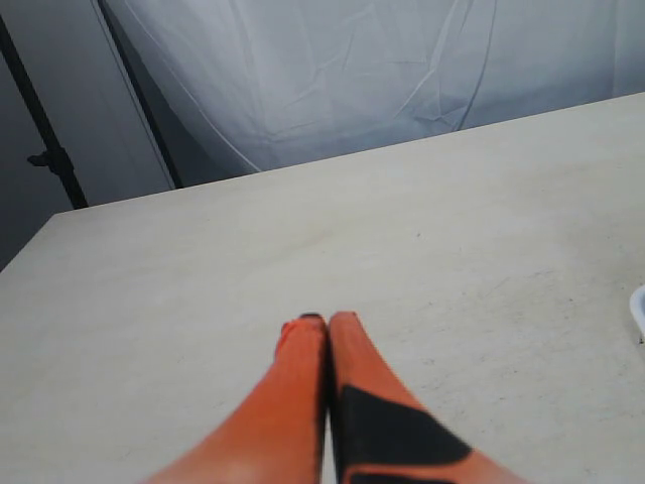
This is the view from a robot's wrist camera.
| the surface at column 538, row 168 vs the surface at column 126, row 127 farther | the surface at column 126, row 127 |
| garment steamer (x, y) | no garment steamer in this image |
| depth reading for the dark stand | 77.9 cm |
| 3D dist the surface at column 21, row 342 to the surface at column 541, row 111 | 74.6 cm |
